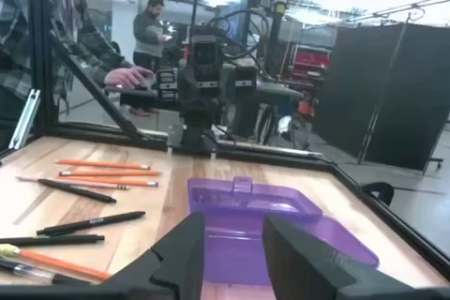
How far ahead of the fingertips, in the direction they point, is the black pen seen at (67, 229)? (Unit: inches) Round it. 10
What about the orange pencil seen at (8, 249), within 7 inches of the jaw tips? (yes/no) No.
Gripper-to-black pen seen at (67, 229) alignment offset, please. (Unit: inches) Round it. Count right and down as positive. (-8, +6)
